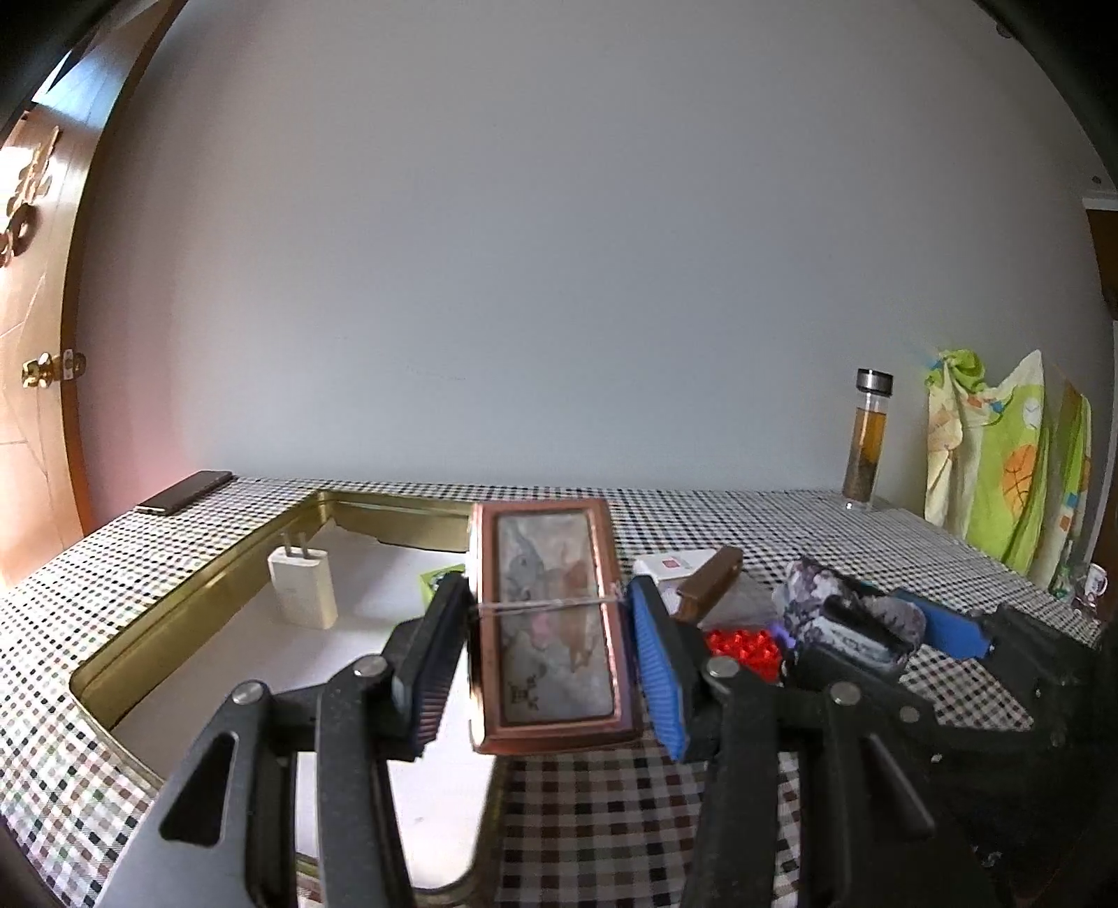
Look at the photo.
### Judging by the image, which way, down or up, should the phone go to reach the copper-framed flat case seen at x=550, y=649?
down

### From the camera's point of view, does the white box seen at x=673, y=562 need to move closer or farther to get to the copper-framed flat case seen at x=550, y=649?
closer

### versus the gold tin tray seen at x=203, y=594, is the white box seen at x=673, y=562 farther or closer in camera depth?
farther

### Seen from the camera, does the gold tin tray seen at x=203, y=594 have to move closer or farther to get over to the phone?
farther

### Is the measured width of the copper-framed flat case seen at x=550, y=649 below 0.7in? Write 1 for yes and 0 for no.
0

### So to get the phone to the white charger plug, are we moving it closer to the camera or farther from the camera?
closer

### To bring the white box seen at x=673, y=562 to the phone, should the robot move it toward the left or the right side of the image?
left

